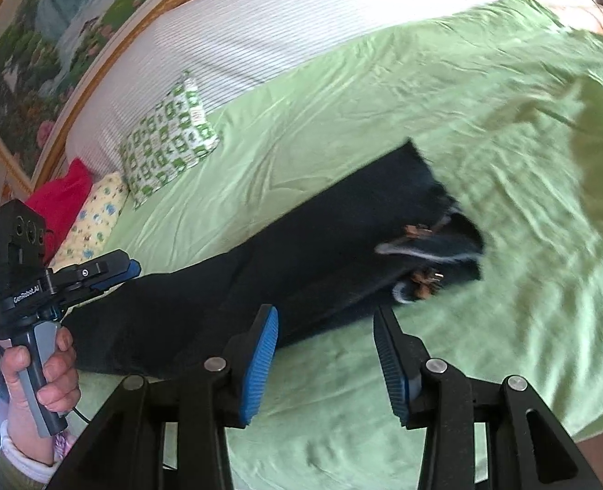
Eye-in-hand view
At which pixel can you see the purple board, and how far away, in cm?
I can't tell, because I don't see any purple board.

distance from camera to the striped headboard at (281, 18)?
The camera sees the striped headboard at (281, 18) at a depth of 50.6 cm.

